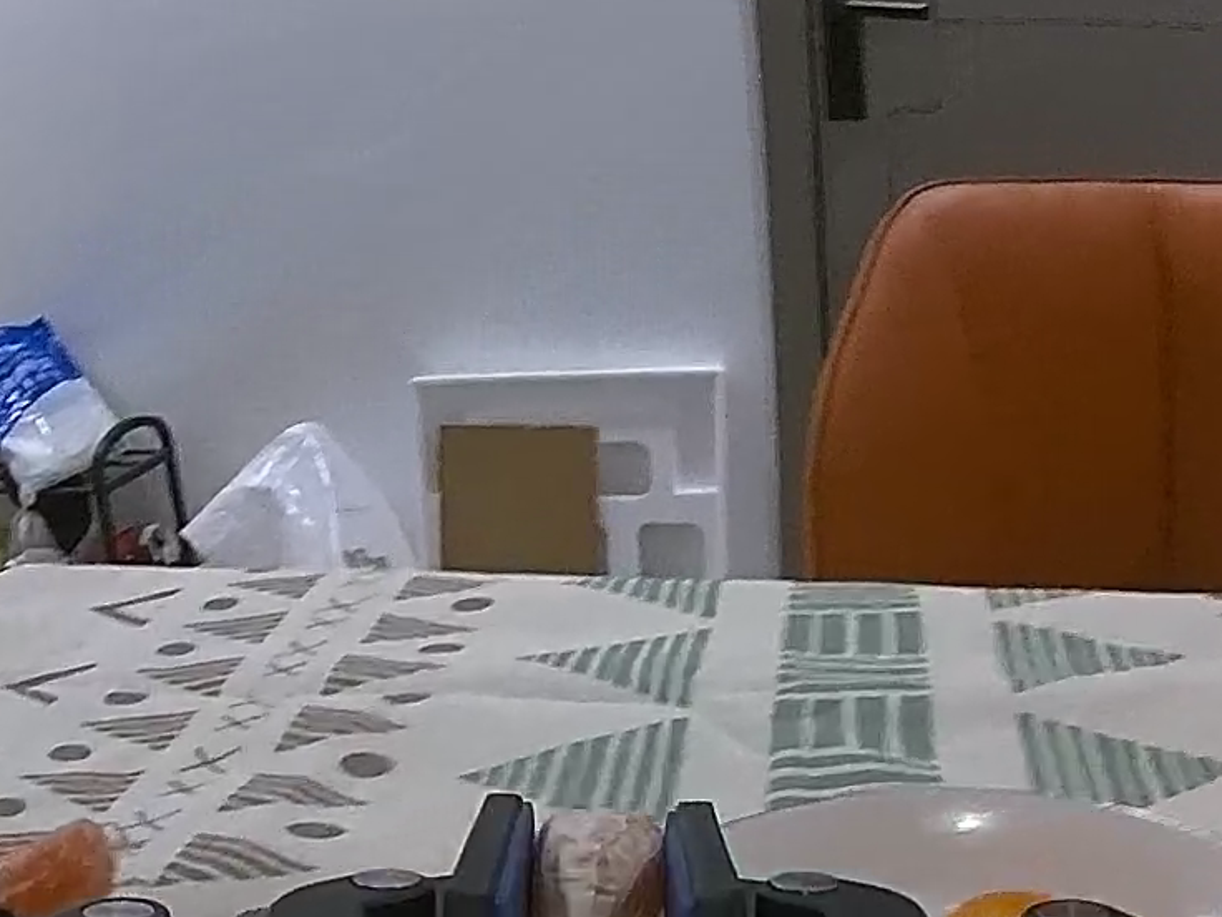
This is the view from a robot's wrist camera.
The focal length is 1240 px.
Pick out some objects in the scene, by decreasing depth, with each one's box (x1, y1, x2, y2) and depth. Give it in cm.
1. brown cardboard piece: [437, 425, 604, 575]; 182.1 cm
2. white foam frame: [412, 367, 727, 576]; 176.1 cm
3. white plastic bag: [184, 422, 417, 571]; 171.5 cm

